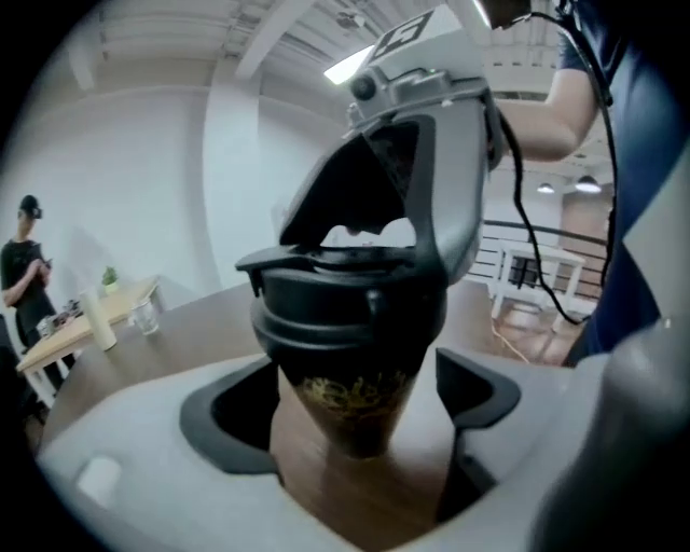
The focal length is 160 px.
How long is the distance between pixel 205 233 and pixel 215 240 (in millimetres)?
216

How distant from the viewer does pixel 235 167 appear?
1124 millimetres

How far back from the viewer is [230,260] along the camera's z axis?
50.99 inches

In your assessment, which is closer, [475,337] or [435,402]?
[435,402]

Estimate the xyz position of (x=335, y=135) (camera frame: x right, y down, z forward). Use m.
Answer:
(-0.220, -2.089, 2.005)

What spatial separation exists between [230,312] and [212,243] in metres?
1.19

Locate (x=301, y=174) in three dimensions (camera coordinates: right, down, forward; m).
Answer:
(-0.616, -1.250, 1.805)

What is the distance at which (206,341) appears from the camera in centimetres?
27.3

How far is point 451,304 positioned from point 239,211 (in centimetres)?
169.6

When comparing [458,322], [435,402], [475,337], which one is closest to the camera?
[435,402]

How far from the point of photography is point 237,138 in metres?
1.04

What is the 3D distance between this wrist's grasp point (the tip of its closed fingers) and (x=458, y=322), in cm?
29.2

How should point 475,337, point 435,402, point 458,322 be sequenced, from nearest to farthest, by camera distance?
point 435,402 < point 475,337 < point 458,322

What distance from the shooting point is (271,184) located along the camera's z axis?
5.152ft

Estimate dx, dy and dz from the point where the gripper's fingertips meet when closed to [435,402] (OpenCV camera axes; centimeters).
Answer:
(9.8, 10.9, 4.7)

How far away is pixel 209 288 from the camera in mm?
1313

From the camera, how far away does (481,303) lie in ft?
1.13

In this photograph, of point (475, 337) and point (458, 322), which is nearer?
point (475, 337)

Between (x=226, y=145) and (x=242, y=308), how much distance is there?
1571mm

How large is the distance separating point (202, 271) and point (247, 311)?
4.636ft

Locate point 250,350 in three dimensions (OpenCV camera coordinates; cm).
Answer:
(-18.9, 14.8, 26.2)

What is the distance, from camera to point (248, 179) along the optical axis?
4.094ft

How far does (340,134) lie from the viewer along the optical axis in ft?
6.72

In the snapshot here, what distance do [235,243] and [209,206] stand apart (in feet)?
1.31
